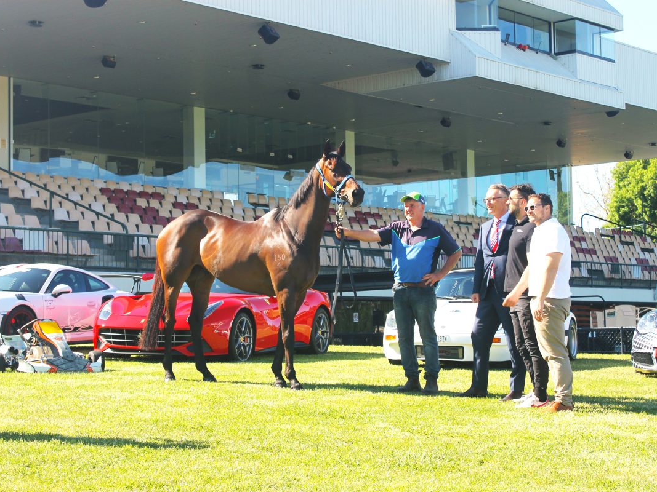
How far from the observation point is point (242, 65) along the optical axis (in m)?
28.9

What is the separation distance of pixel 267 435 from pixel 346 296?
16300 mm

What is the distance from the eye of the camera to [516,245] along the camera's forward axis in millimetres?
8373

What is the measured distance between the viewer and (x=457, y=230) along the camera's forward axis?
132ft

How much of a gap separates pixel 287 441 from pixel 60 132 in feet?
87.9

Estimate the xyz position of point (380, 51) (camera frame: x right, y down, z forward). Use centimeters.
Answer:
(156, -578, 2740)

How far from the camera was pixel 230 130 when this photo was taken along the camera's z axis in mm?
36691

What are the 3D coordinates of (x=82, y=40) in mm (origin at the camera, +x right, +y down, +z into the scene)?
(-6832, -5711, 25485)

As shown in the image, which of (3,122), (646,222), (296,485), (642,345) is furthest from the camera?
(646,222)

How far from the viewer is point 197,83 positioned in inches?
1231

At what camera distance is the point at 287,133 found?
39008 millimetres

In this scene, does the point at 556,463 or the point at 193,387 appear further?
the point at 193,387

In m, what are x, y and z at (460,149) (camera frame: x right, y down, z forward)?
(6.57, -4.80, 45.99)

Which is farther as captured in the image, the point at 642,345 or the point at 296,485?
the point at 642,345

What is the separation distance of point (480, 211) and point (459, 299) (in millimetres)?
32375

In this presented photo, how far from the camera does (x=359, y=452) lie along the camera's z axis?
18.8 feet

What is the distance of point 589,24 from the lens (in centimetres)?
3457

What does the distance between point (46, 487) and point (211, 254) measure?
5435 mm

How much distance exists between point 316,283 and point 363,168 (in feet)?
76.5

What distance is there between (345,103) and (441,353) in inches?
934

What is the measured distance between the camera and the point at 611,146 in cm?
4592

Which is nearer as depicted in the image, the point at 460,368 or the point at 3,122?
the point at 460,368

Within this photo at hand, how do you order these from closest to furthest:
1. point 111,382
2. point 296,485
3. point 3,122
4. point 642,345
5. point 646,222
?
point 296,485, point 111,382, point 642,345, point 3,122, point 646,222
